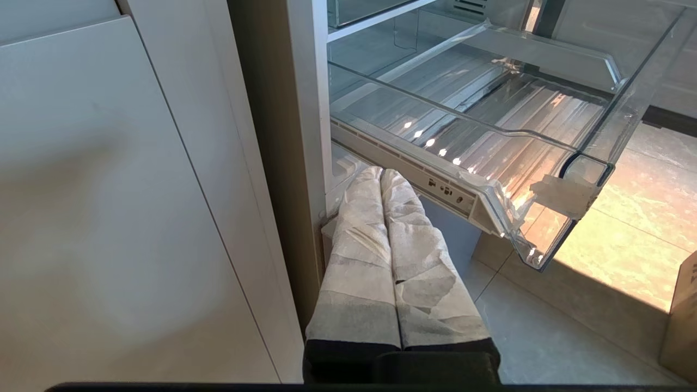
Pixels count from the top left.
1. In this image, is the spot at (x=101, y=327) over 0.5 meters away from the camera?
No
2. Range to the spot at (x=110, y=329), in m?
~0.337 meters
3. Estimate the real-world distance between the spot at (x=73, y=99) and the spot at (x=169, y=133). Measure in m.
~0.061 meters
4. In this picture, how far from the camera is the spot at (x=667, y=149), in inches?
~69.5 inches
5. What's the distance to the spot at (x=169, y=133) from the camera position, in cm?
~26.1 centimeters
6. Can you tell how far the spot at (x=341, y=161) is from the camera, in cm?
~45.8 centimeters
